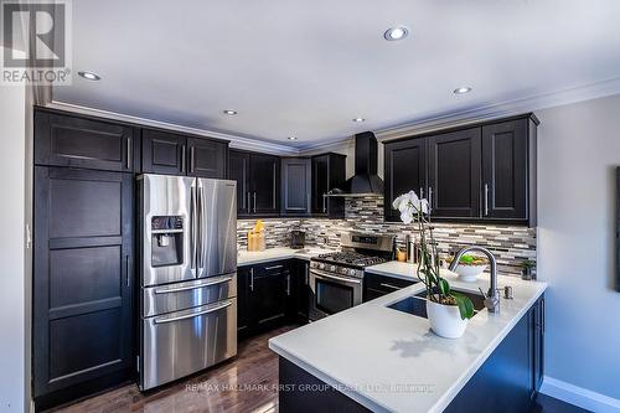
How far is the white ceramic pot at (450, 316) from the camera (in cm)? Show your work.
Edge pixels: (427, 319), (468, 320)
True span ≈ 19.1 cm
Apparent span = √((468 - 427)² + (320 - 319)²) = 41 px
Focal length ≈ 300 px
Distance from the camera = focal length · true span / apparent span = 300 · 19.1 / 41 = 139.8 cm
